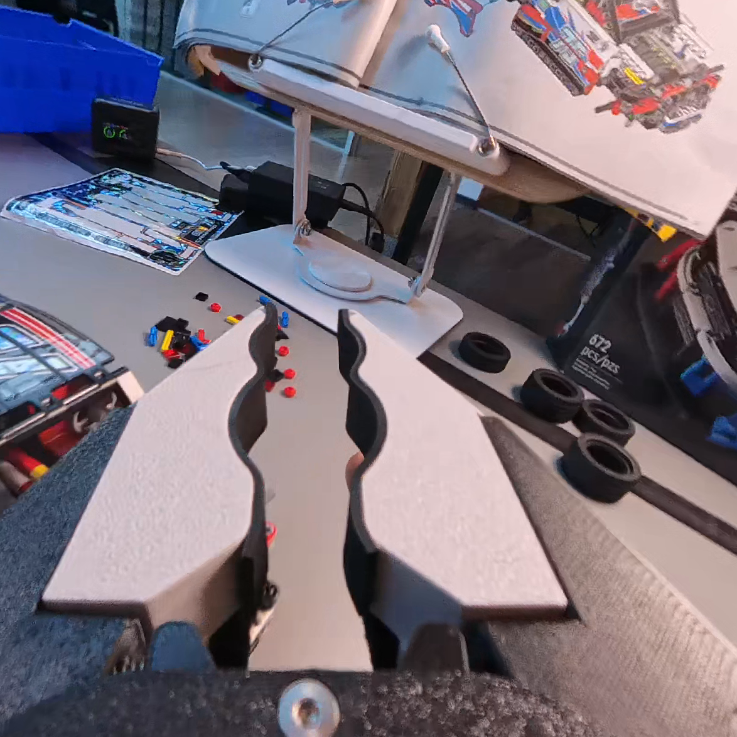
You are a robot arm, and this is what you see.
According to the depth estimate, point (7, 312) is 20.3 cm from the camera.
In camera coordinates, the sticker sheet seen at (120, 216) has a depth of 45.1 cm.
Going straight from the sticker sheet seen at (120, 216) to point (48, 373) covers 32.7 cm.
